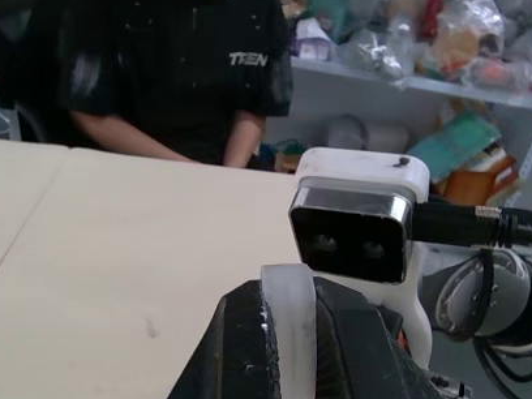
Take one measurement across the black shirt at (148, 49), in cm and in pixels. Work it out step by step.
Actual size ≈ 44.1 cm
Endpoints: (63, 40), (289, 64)
Size in pixels = √((289 - 63)² + (64 - 40)²) = 227 px
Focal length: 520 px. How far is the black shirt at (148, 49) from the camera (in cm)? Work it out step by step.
Depth = focal length × actual size / size in pixels = 520 × 44.1 / 227 = 101.0 cm
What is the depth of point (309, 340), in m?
0.09
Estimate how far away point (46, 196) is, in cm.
57.1
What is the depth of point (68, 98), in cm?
95.3
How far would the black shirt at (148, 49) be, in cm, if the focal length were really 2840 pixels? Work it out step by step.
Depth = focal length × actual size / size in pixels = 2840 × 44.1 / 227 = 551.7 cm
